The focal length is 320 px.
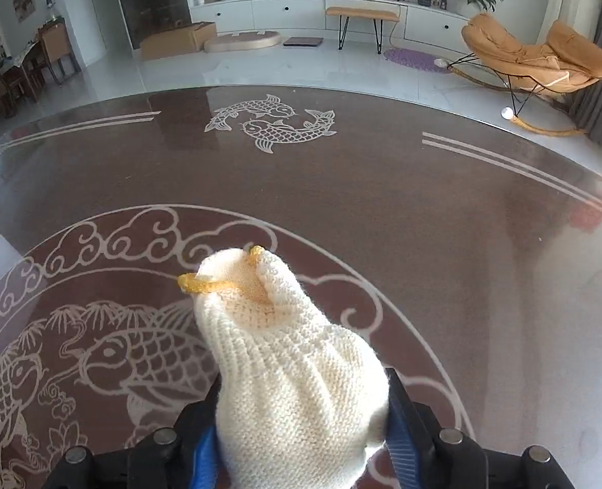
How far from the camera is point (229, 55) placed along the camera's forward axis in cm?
202.2

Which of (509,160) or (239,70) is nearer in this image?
(509,160)

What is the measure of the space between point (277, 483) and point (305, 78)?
72.63 inches

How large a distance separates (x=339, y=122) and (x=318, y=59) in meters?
1.94

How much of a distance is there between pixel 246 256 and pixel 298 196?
0.07 meters

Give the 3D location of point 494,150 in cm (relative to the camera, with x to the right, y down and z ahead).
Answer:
(16.1, -8.6, 22.2)

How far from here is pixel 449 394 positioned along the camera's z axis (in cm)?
11.0

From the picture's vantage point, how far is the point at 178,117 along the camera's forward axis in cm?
26.9

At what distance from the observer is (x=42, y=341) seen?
0.428 ft

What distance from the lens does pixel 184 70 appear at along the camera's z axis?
1938mm

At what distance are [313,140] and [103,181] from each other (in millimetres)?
168

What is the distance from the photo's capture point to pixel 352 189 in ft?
0.61

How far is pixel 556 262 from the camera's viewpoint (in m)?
0.15

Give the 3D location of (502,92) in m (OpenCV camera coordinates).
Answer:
(1.280, -1.055, 1.577)

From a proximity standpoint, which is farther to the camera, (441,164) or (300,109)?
(300,109)

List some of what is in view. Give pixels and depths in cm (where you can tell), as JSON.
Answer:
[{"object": "cream knitted glove", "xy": [295, 394], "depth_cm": 7.9}, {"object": "glass-topped table", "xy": [504, 261]}]

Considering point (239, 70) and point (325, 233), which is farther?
point (239, 70)

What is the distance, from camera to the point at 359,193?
0.607 ft
